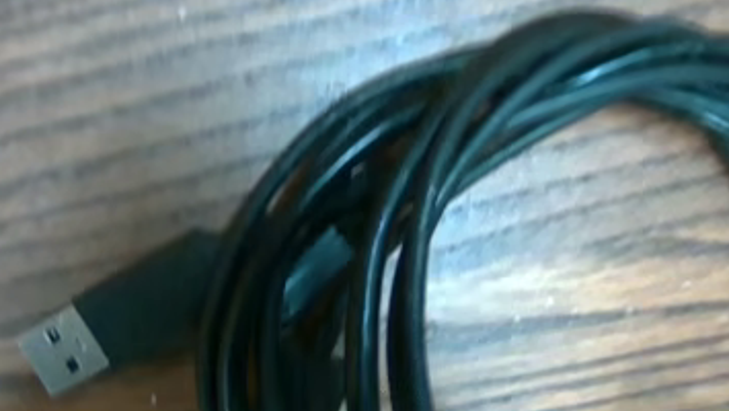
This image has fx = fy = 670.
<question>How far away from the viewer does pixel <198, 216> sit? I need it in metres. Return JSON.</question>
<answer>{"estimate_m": 0.124}</answer>
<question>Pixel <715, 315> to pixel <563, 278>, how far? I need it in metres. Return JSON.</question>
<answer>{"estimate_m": 0.035}</answer>
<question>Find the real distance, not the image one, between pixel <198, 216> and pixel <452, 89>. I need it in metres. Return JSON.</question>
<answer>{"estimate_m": 0.052}</answer>
